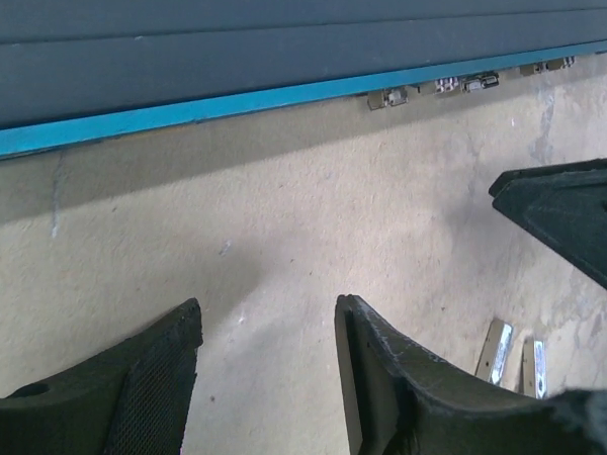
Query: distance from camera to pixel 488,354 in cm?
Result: 26.0
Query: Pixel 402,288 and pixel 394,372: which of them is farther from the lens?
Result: pixel 402,288
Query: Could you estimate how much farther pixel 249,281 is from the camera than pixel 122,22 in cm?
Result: 7.2
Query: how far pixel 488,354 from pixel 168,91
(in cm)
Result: 23.9
